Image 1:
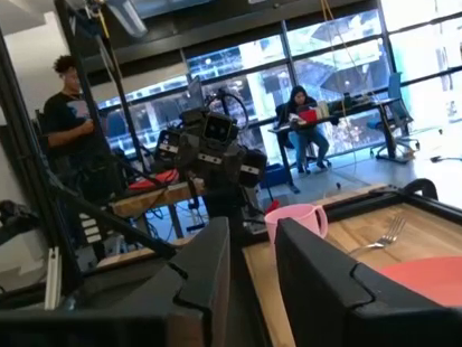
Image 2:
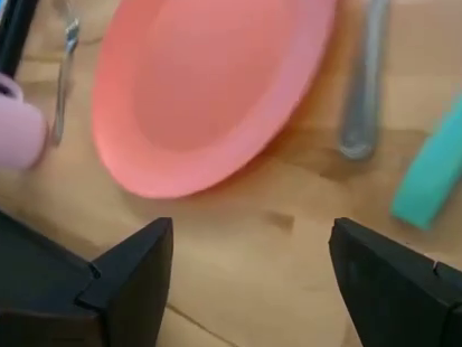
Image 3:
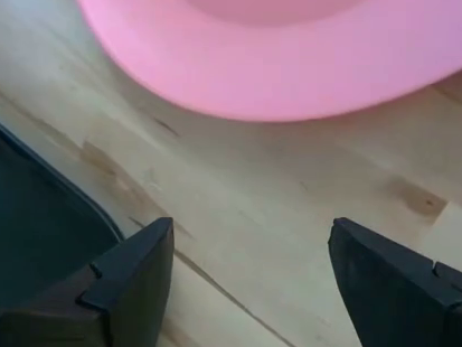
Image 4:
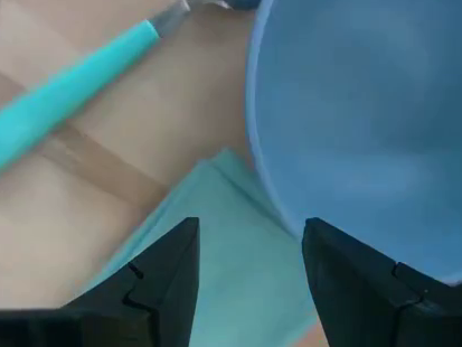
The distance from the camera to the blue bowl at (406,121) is 0.21 metres.
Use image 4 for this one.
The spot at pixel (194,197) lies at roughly 0.19 metres from the camera.
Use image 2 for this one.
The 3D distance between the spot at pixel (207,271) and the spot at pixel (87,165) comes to 0.19 metres.
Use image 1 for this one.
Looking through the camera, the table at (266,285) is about 0.58 metres away.
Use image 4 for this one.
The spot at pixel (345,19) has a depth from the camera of 0.19 metres.
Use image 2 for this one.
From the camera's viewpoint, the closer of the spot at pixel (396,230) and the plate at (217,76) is the spot at pixel (396,230).
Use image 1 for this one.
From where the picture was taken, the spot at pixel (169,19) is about 4.18 metres away.
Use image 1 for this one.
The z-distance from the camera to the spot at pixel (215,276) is 0.07 metres.
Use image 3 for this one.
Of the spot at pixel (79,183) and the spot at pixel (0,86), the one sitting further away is the spot at pixel (0,86).
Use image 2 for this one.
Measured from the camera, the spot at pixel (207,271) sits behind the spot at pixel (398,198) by 0.07 metres.
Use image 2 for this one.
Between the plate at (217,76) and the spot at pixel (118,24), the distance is 0.16 metres.
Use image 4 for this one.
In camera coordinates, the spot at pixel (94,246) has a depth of 0.19 metres.
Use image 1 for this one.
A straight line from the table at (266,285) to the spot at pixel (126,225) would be 0.33 metres long.
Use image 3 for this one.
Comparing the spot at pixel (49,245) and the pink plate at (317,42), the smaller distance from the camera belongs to the pink plate at (317,42).
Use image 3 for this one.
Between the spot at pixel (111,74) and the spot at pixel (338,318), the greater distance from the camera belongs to the spot at pixel (111,74).
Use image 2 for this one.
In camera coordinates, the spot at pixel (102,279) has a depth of 0.07 metres.
